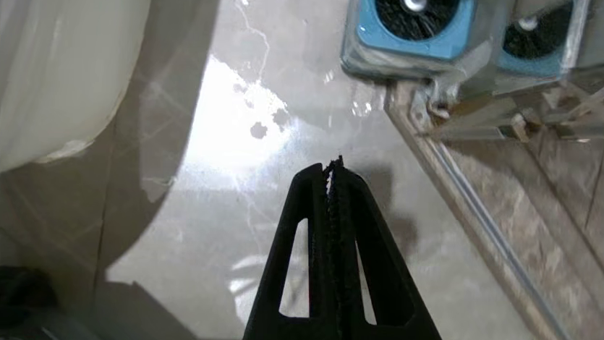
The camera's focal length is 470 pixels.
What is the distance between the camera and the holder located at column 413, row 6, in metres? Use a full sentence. In this image, the depth of the holder located at column 413, row 6 is roughly 0.441 m.
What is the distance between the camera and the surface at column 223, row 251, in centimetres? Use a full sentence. In this image, the depth of the surface at column 223, row 251 is roughly 60.3 cm.
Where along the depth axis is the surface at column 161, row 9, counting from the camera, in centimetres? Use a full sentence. The surface at column 161, row 9 lies at roughly 59.4 cm from the camera.
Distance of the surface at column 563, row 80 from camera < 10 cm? No
